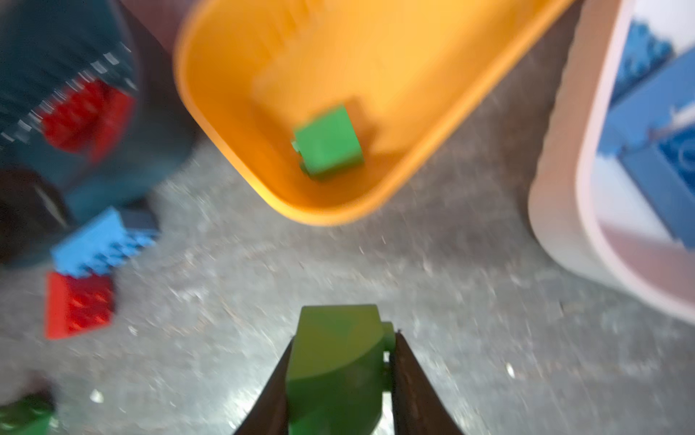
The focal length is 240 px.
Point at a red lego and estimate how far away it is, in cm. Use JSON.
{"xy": [78, 299], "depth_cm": 19.3}
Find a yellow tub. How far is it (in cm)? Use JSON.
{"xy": [273, 61], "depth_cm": 20.6}
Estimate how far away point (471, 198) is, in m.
0.177
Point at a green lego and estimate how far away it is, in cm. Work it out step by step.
Position in the image: (327, 144)
Edges: (300, 154), (354, 132)
Apparent size = sqrt((354 - 300)^2 + (154 - 132)^2) = 58 px
True size: about 3.9 cm
Distance = focal length * true size / apparent size = 240 * 3.9 / 58 = 16.1 cm
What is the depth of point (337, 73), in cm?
20.0
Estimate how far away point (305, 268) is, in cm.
19.1
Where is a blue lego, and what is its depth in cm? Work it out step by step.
Position in the image: (97, 248)
Edges: (90, 221), (119, 265)
Apparent size = sqrt((119 - 90)^2 + (265 - 221)^2) = 53 px
True size: about 4.3 cm
Distance = focal length * true size / apparent size = 240 * 4.3 / 53 = 19.5 cm
